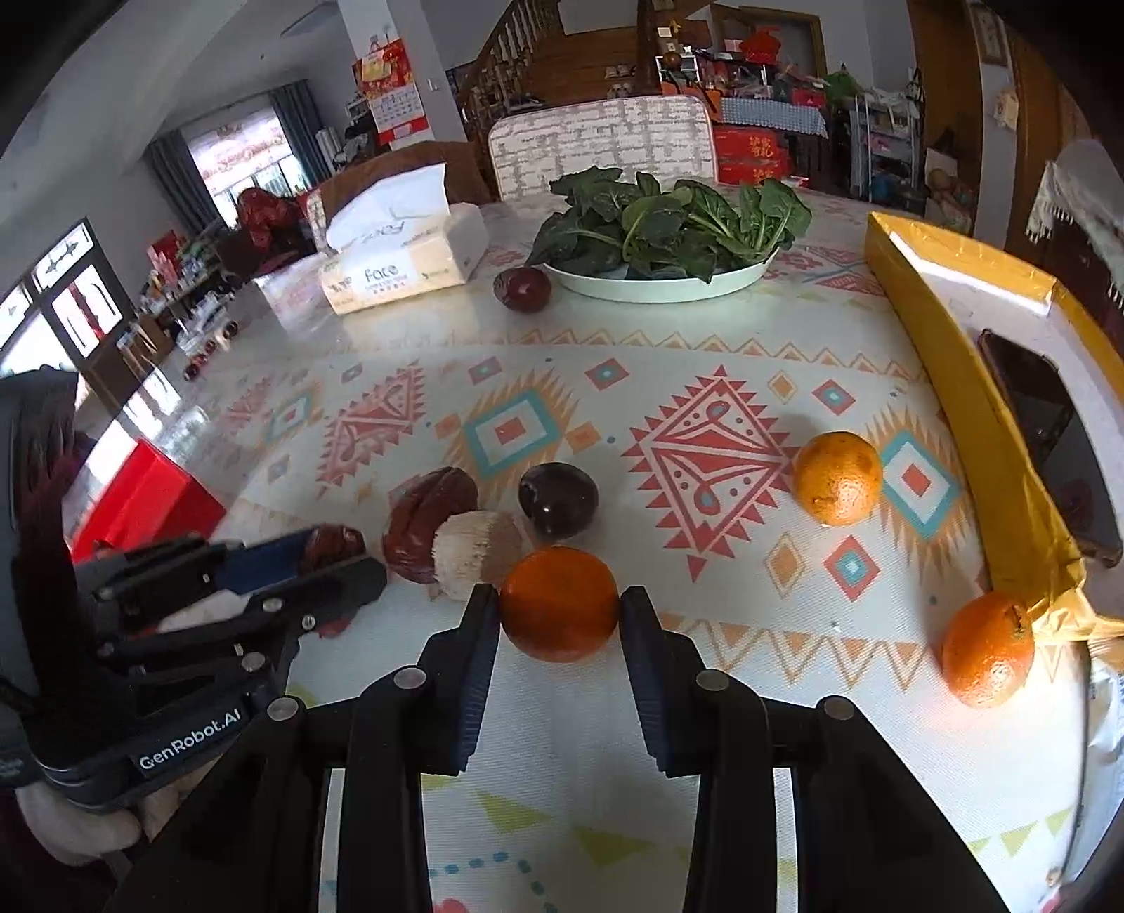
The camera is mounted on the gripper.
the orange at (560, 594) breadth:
0.032 meters.
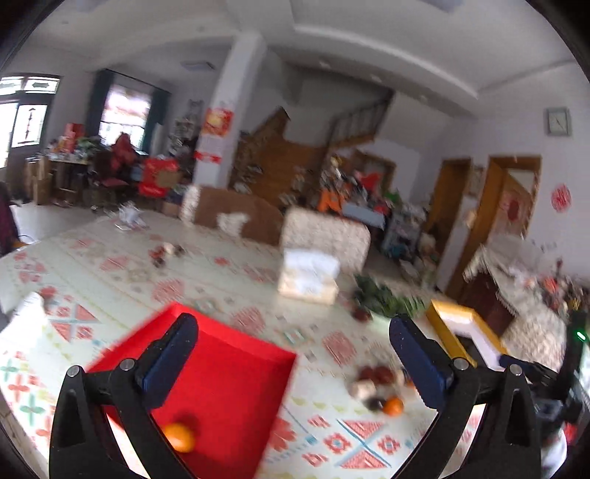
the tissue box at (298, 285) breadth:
0.064 meters.
